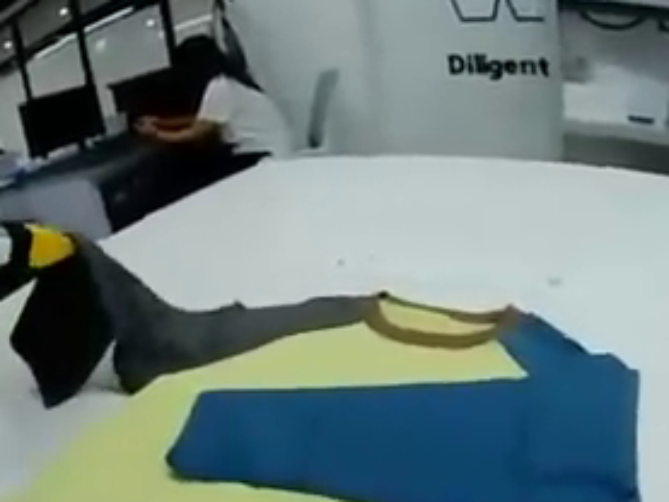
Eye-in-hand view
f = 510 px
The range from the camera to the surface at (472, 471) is 0.26 meters.
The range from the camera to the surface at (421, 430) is 0.30 meters.
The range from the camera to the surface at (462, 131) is 2.63 meters.
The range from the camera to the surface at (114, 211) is 2.15 meters.
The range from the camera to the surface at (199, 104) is 2.18 meters.
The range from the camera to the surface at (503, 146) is 2.56 meters.
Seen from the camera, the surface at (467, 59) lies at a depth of 2.49 meters.
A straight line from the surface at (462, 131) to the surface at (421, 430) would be 2.53 meters long.
